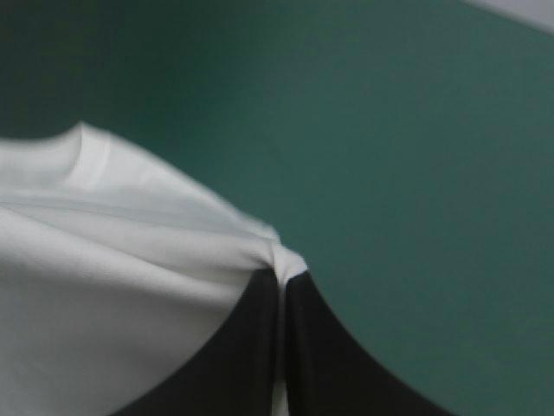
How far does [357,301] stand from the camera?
0.40m

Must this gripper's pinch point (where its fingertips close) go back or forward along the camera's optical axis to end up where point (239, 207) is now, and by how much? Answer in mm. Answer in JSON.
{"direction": "forward", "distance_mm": 296}

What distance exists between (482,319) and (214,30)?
40.2 centimetres

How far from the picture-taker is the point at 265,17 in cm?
48.4

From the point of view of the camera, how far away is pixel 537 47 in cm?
50.2

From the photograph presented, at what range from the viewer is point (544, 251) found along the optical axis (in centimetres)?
42.9

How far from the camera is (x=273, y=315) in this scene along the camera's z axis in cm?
9.4

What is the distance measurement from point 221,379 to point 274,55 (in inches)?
17.30

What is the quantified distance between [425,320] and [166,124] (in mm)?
316

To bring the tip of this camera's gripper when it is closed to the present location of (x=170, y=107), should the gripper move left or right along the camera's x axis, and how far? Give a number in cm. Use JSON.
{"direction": "left", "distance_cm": 11.1}

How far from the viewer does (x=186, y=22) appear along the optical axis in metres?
0.48

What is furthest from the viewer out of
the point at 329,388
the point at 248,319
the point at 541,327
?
the point at 541,327

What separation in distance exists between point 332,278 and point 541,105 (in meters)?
0.31

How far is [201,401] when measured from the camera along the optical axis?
6.2 centimetres

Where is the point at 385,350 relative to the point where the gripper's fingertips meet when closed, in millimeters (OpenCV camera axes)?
(98, 115, 268)

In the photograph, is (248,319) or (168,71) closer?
(248,319)

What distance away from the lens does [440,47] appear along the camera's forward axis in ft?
1.61

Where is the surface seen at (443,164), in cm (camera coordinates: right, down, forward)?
(17.5, -2.5, 44.8)

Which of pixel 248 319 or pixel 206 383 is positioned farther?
pixel 248 319

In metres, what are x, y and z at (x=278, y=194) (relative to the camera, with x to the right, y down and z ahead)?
(0.002, 0.007, 0.425)

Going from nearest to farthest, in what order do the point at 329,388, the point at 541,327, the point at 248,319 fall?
the point at 329,388 → the point at 248,319 → the point at 541,327

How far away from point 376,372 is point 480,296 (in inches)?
15.34

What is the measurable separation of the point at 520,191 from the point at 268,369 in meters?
0.45

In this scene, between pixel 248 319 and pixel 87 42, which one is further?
pixel 87 42

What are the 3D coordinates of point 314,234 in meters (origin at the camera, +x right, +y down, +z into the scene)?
(0.038, 0.045, 0.416)

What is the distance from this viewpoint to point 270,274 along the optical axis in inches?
4.49

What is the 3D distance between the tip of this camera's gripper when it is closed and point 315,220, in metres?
0.30
